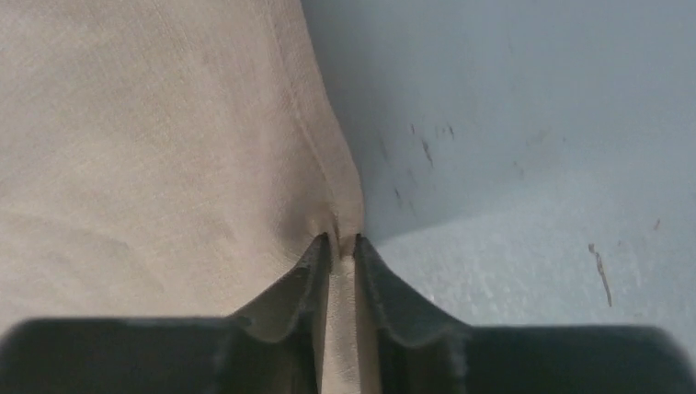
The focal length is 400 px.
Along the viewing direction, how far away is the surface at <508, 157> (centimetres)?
12 cm
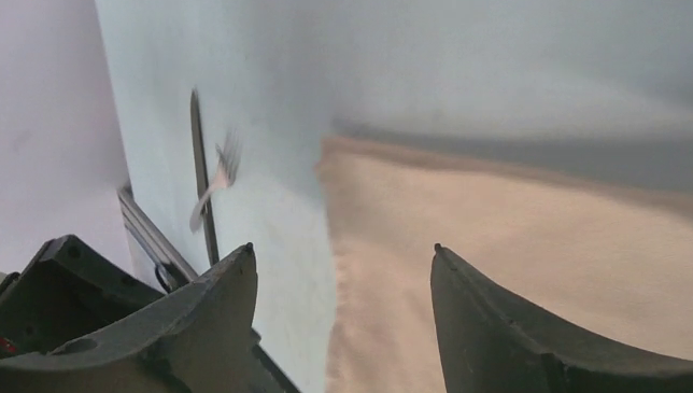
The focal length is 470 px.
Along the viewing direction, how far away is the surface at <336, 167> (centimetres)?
29 cm
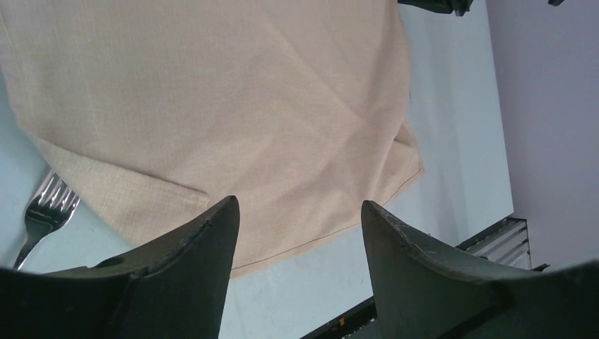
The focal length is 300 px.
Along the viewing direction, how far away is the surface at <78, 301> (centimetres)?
5 cm
